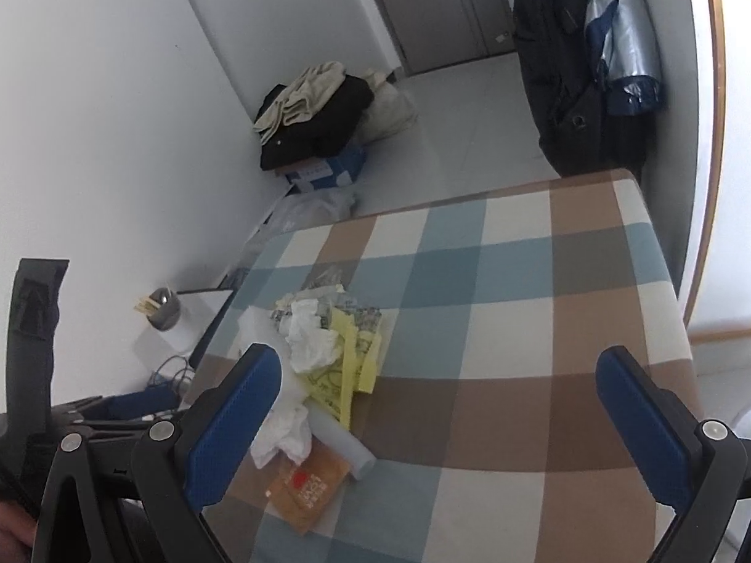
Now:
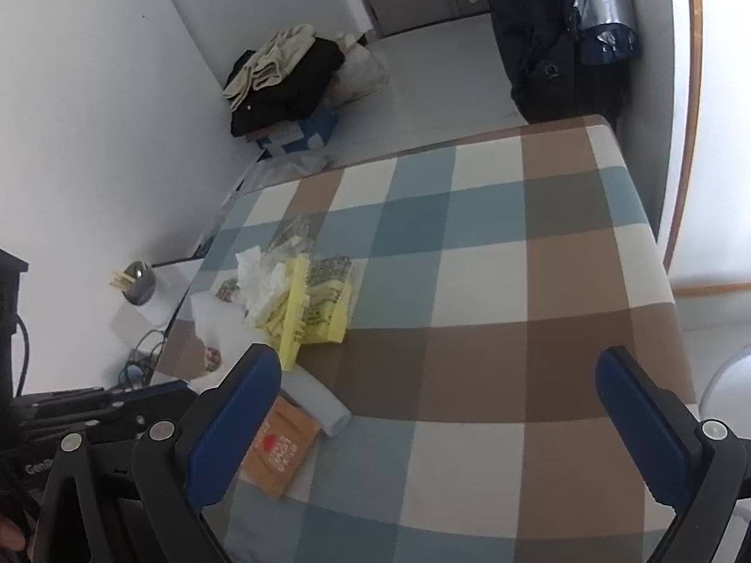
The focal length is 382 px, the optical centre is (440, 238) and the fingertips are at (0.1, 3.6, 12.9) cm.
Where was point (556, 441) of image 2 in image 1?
[574, 490]
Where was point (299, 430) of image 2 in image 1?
[330, 470]
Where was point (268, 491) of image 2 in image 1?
[296, 526]
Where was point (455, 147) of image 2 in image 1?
[486, 200]
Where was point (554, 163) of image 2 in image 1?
[581, 219]
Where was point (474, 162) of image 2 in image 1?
[504, 216]
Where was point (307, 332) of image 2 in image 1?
[339, 380]
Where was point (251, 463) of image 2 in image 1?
[279, 497]
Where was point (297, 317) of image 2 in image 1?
[330, 366]
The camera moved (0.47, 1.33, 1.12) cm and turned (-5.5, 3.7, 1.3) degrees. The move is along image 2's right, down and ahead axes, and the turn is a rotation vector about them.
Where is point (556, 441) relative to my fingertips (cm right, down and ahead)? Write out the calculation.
In image 1: (574, 490)
Lens distortion: too large to triangulate
Depth by eye ~ 16.9 cm
Right of the camera ~ 5.9 cm
Down from the camera ~ 10.5 cm
From the fingertips = (right, down, depth) - fingertips = (5.9, 10.5, 16.9) - (0.1, 3.6, 12.9) = (5.8, 6.9, 4.0) cm
Would closing now pinch that exact spot? no
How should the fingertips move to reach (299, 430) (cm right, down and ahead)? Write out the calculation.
In image 1: (330, 470)
Lens distortion: too large to triangulate
Depth by eye ~ 20.4 cm
Right of the camera ~ -8.8 cm
Down from the camera ~ 12.0 cm
From the fingertips = (right, down, depth) - fingertips = (-8.8, 12.0, 20.4) - (0.1, 3.6, 12.9) = (-8.9, 8.4, 7.5) cm
Would closing now pinch that exact spot? no
